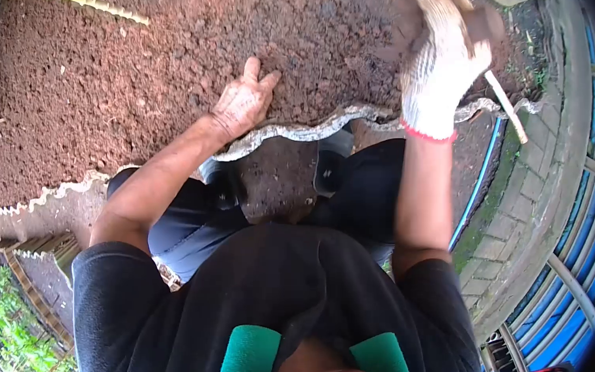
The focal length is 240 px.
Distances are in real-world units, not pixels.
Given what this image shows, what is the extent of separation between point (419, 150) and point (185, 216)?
15.01 inches

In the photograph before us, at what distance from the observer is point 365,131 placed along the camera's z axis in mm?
723

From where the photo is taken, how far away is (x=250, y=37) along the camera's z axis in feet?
1.189

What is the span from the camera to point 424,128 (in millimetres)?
191

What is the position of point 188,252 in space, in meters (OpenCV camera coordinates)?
(-0.187, 0.119, 0.383)

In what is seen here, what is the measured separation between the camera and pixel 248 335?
0.135 m

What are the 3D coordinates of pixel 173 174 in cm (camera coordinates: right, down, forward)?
(-16.0, -1.4, 28.6)

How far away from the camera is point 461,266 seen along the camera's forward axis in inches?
33.54

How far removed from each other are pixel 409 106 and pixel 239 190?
25.37 inches

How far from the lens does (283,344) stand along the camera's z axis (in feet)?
0.473

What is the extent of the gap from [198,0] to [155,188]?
352mm

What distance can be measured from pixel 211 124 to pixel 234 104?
4.6 centimetres

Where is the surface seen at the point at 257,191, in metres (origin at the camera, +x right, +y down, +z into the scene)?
(-0.133, 0.018, 0.797)

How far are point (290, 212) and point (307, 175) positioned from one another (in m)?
0.134

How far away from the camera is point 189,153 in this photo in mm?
301

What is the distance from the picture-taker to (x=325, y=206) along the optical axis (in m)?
0.466

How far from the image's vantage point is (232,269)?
0.707 ft

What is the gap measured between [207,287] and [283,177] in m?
0.597
